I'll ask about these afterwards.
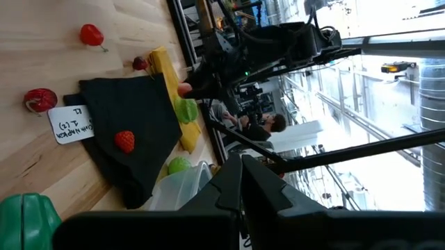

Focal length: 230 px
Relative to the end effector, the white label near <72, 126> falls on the left.
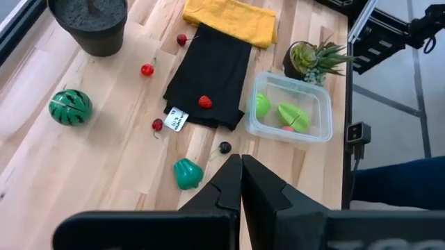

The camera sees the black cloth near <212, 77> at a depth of 0.504 m.
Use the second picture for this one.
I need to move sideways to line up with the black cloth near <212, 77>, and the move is 0.038 m to the left.
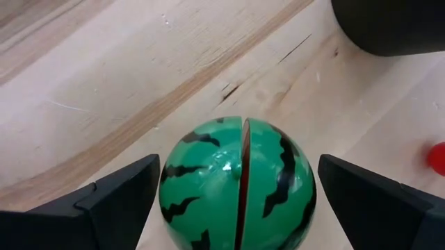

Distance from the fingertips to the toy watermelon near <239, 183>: 0.035 m.
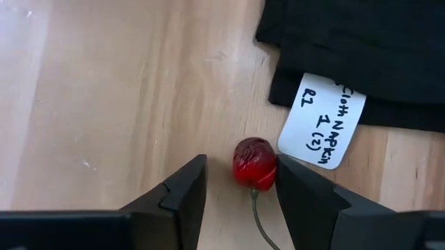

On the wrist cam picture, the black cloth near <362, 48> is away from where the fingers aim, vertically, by 0.054 m up.
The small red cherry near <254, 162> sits 0.012 m from the gripper's fingertips.
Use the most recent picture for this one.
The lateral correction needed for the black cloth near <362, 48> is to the right.
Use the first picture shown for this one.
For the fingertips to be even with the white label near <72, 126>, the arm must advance 0.115 m.
